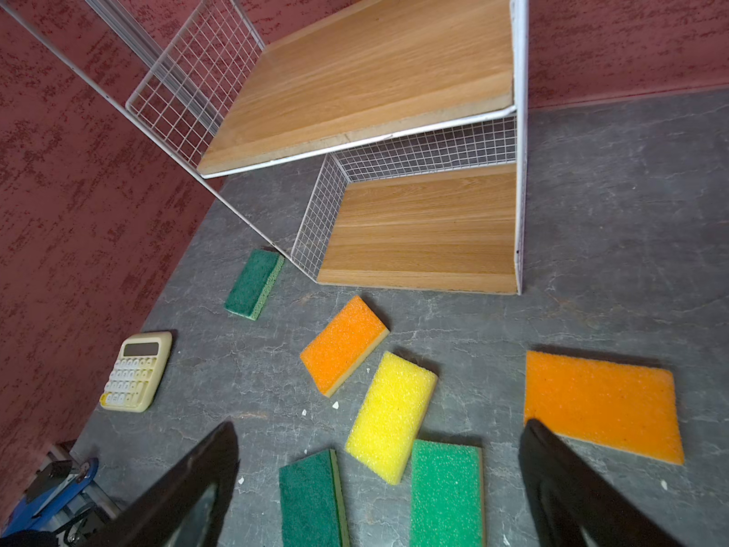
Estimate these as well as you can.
What's the extra depth of the spot at (x=181, y=406) beyond the spot at (x=604, y=385) (cm)? A rough figure will do. Digits only.
=> 24
What is the distance between the camera and the spot at (x=345, y=223) (cm)? A rough figure will do. Digits only.
=> 52
Of the spot at (x=379, y=496) and the spot at (x=204, y=323), which has the smaller depth?
=> spot at (x=379, y=496)
How far does the camera sit from the spot at (x=64, y=155) (cm)? A rough figure will do. Digits only.
=> 59
What's the camera's distance to the spot at (x=136, y=158) (cm)? A rough figure will do. Digits only.
=> 68
